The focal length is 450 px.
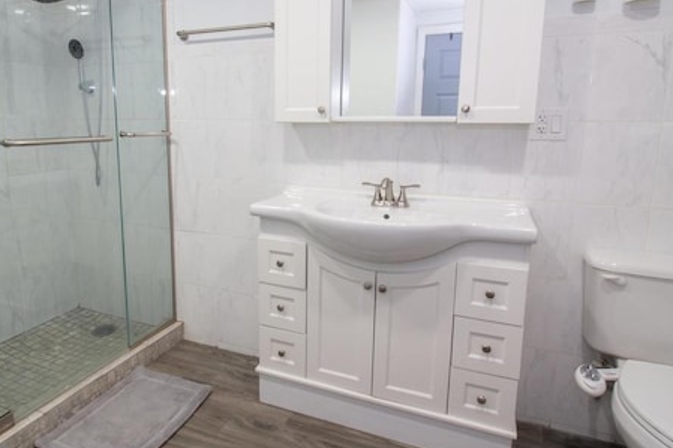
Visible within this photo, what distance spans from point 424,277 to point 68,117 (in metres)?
1.87

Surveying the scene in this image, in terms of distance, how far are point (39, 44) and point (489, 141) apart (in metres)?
2.15

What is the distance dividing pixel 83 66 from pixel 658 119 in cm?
246

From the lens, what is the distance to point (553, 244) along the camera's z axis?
1858mm

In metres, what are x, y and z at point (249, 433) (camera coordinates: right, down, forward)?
(-0.36, 0.84, 1.83)

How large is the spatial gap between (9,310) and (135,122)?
44.7 inches

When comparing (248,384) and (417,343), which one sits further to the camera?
(248,384)

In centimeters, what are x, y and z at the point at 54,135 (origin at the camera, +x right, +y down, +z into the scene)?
(-141, -44, 206)

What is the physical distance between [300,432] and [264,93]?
1.49 m

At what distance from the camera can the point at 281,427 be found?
1.88 meters

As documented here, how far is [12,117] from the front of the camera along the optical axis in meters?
1.98

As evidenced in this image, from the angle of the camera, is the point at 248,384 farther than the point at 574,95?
Yes

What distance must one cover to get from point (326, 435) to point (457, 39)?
162 cm

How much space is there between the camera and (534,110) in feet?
5.38

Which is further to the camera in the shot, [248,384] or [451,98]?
[248,384]

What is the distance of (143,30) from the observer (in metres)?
2.14

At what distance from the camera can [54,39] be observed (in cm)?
203

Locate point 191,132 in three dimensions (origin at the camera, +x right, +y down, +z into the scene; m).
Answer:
(-0.77, -0.48, 2.25)

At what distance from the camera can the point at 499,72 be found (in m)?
1.64

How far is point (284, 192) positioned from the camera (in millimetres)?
2129

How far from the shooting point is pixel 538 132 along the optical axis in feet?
5.85
